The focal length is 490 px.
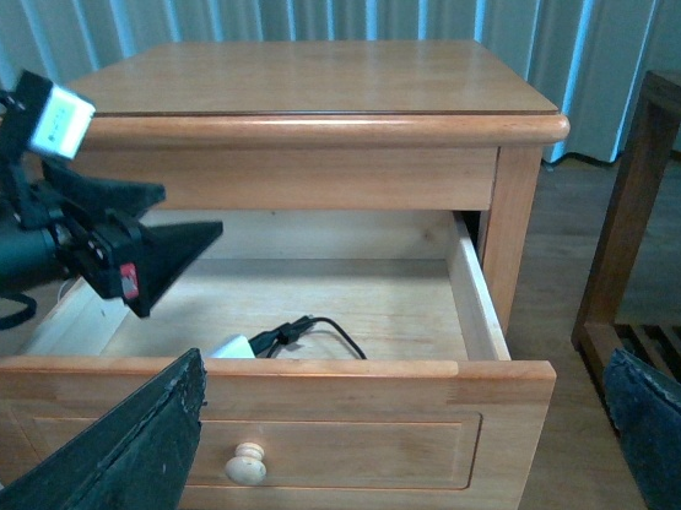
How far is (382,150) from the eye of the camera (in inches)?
16.15

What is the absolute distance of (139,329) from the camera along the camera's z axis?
1.568 feet

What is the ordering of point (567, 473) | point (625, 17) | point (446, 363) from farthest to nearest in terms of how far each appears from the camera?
point (625, 17) → point (567, 473) → point (446, 363)

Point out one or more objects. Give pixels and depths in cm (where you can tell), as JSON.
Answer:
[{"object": "charger", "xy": [234, 346], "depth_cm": 36.4}, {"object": "light-wood bedside cabinet", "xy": [307, 80]}]

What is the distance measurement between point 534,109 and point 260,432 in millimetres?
321

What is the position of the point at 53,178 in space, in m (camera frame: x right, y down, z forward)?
(-0.169, -0.045, 0.290)

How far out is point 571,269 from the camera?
1.077 m

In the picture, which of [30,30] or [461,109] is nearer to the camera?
[461,109]

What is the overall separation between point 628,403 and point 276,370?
21.8 centimetres

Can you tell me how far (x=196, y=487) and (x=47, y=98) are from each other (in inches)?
10.42

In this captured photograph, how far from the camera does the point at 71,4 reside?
4.588 feet

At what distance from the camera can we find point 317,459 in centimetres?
32.1

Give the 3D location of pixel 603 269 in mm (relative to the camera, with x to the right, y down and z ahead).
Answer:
(418, 23, 760)

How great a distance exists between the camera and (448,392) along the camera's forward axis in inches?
11.16

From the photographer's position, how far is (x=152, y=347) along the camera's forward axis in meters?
0.457

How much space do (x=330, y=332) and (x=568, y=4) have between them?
1353 millimetres

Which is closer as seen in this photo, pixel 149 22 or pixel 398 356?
pixel 398 356

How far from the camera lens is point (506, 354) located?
0.338 metres
